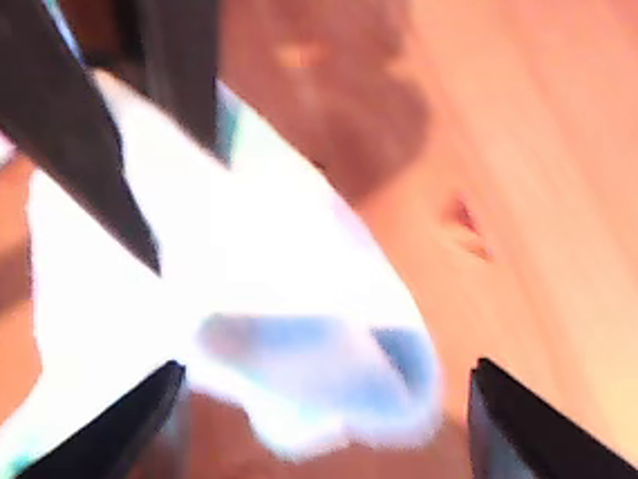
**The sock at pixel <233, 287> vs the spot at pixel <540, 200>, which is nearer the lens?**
sock at pixel <233, 287>

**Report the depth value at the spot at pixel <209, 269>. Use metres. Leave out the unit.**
0.124

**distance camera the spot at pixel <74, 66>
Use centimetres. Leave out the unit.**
11.9

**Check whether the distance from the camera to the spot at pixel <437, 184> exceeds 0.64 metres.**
No

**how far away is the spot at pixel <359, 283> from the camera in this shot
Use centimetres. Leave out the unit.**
14.3

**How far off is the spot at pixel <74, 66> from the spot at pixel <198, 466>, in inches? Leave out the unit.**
9.3

